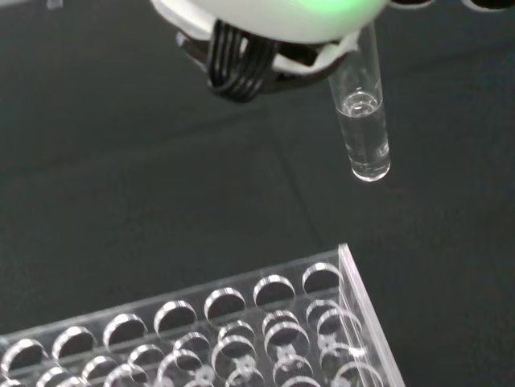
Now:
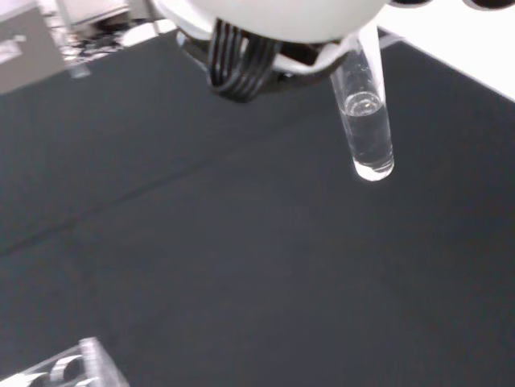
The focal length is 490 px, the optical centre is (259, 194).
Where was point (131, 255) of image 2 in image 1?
[345, 168]
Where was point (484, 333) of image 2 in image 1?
out of view
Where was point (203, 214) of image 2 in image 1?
[439, 134]
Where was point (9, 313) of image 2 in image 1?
[199, 205]
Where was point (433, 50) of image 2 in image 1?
out of view
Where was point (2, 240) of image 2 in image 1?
[190, 124]
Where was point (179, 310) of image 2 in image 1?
[413, 245]
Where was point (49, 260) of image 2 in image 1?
[244, 156]
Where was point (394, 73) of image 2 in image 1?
out of view
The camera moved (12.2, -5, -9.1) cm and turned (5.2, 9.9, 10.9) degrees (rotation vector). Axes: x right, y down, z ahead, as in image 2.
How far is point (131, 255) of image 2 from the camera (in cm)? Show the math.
In image 1: (345, 168)
Lens distortion: small
With the camera's turn undone = (345, 168) rotated by (-5.2, -9.9, -10.9) degrees = (258, 205)
Parallax in x = 258 - 131 = 127 px
Pixels from centre = 258 - 259 = -1 px
Depth = (focal length * move right - pixels from centre * move ahead) / parallax = (490 * 12.2 - (-1) * (-9.1)) / 127 = (5978 - 9.1) / 127 = 5968.9 / 127 = 47.0 cm
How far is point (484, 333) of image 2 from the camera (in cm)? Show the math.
In image 1: out of view, so can't triangulate
Estimated depth ≈ 38.8 cm
